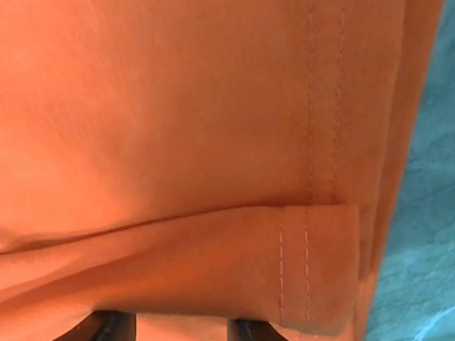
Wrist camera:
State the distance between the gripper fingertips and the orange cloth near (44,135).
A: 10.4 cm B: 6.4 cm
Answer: B
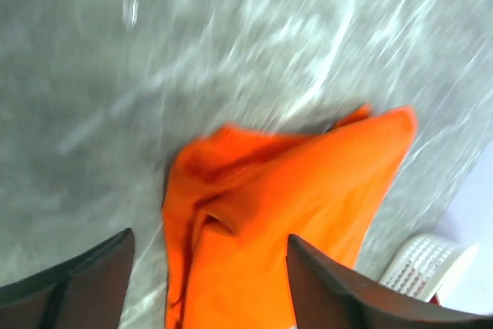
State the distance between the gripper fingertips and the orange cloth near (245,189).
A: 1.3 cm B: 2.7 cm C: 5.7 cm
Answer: C
